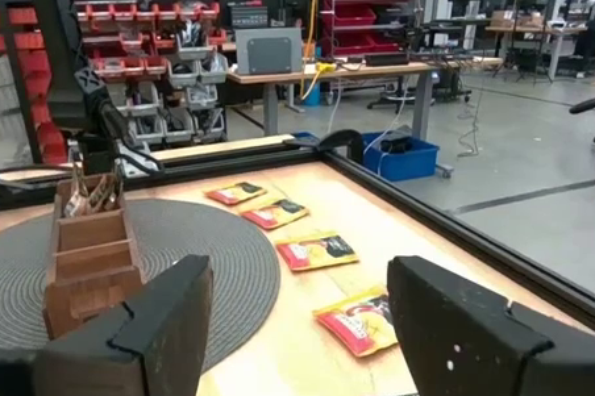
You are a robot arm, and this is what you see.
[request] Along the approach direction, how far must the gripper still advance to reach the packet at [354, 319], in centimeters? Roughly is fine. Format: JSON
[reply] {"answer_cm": 20}
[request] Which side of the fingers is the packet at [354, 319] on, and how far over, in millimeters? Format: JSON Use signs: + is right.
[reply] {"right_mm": 70}
